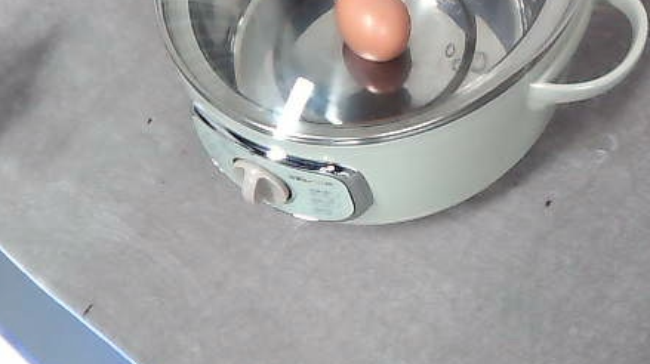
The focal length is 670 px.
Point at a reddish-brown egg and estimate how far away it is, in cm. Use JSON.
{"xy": [372, 17], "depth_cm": 42.3}
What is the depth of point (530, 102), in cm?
35.3
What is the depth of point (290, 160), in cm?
36.4
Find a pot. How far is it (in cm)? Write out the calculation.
Pixel: (413, 153)
Endpoints: (176, 67), (634, 67)
Span in the image = 634 - 176 = 458 px
Actual span ≈ 23.7 cm
Depth = focal length · actual span / span in the image = 670 · 23.7 / 458 = 34.7 cm
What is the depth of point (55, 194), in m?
0.54
